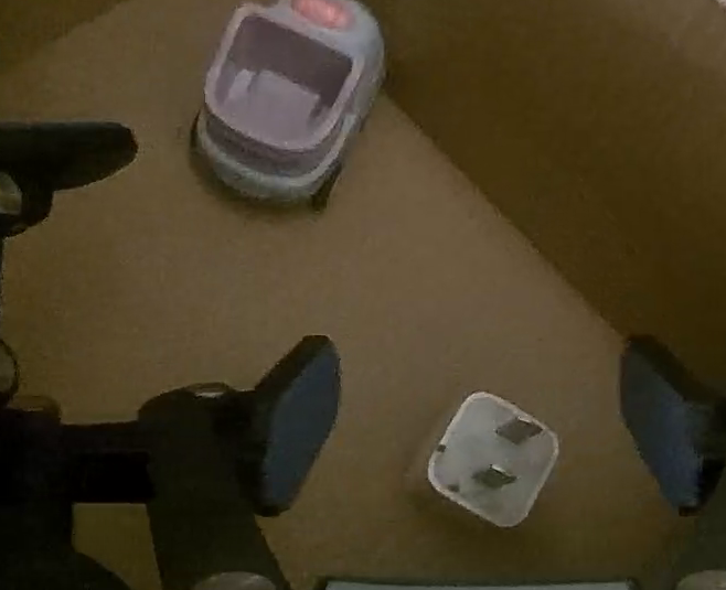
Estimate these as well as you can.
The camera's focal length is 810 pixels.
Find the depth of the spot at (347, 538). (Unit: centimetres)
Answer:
20 cm
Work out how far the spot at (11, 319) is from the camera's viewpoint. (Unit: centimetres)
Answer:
21 cm
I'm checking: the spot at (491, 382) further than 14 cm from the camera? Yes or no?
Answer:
yes
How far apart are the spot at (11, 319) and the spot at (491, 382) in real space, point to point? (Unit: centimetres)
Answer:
13 cm
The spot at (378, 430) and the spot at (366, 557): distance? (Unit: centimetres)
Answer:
3 cm
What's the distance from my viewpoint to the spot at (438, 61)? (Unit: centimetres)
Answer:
21 cm
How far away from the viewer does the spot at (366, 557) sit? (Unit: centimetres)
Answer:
20 cm
